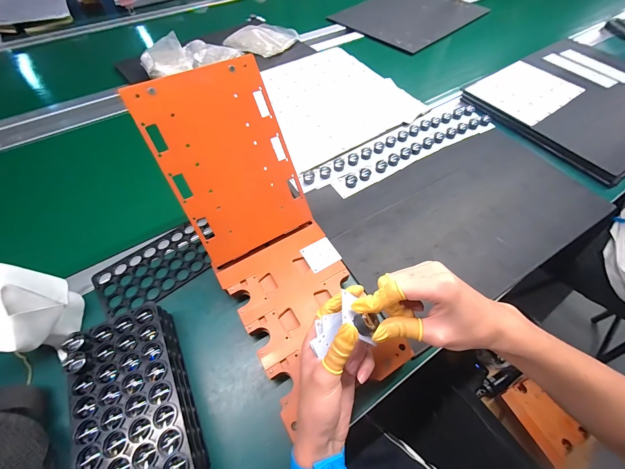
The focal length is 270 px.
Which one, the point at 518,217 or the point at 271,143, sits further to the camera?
the point at 518,217

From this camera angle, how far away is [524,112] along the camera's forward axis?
0.611m

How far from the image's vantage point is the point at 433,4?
92.8 centimetres

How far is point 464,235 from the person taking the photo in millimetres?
452

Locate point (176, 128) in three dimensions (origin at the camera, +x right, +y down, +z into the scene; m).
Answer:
(-0.162, -0.126, 0.324)

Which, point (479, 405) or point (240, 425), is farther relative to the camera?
point (479, 405)

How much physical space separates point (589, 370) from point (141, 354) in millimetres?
474

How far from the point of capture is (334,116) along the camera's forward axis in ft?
2.045

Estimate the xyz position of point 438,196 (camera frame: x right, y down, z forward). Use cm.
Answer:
(22.9, -6.9, 49.5)

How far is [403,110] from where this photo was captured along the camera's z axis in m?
0.640

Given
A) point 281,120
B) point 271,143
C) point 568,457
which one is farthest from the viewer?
point 568,457

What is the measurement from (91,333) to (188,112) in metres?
0.287

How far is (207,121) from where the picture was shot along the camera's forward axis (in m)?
0.340

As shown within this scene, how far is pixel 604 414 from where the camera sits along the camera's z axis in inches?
10.65

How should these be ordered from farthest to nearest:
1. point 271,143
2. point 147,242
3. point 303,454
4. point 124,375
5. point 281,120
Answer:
1. point 281,120
2. point 147,242
3. point 271,143
4. point 124,375
5. point 303,454

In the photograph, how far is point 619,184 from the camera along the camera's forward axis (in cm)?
51.2

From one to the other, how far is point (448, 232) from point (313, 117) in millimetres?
385

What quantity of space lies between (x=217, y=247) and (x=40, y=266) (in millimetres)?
815

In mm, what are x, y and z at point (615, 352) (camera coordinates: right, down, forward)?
(973, 378, 873)

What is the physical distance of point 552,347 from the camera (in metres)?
0.263

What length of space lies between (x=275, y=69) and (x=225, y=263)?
0.598 metres

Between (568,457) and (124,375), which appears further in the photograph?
(568,457)

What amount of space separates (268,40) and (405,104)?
44.5 cm
